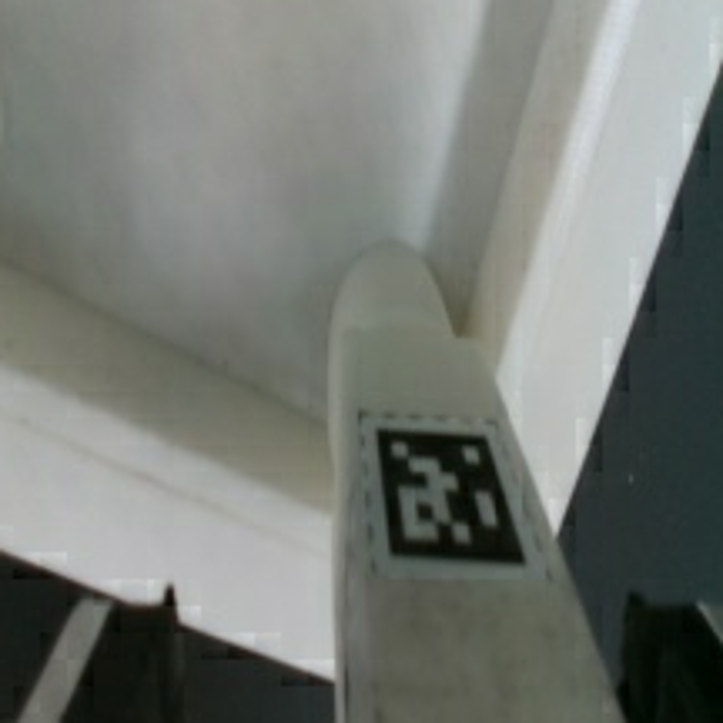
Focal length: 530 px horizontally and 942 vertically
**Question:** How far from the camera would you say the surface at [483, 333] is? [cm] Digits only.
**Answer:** 13.6

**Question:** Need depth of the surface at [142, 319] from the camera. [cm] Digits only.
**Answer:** 14.1

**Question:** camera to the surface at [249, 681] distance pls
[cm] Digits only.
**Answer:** 17.7

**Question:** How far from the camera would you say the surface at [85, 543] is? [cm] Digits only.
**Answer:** 12.3

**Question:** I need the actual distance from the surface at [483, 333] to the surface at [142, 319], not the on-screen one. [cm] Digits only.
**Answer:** 9.0

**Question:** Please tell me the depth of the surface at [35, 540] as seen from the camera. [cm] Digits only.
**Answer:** 12.2

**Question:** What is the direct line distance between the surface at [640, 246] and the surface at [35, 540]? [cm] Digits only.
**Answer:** 14.2

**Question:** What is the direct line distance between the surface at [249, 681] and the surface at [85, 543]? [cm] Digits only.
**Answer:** 7.0

